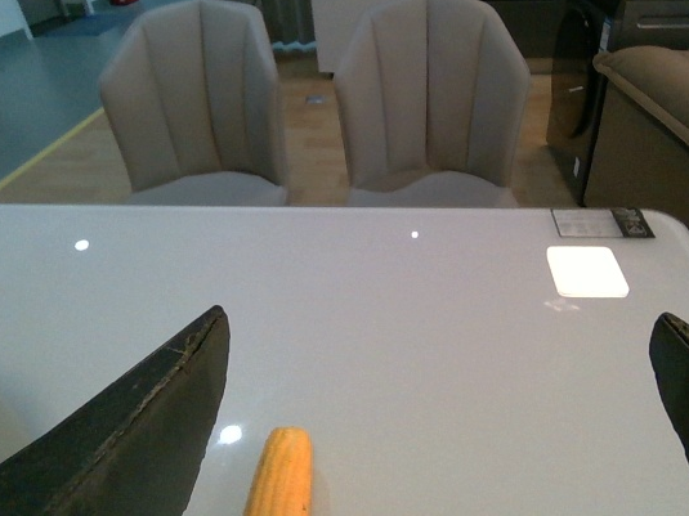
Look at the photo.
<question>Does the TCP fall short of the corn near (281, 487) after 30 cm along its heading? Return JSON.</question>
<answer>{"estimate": false}</answer>
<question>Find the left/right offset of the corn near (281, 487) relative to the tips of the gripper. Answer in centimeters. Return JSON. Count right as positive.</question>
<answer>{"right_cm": -9.1}</answer>
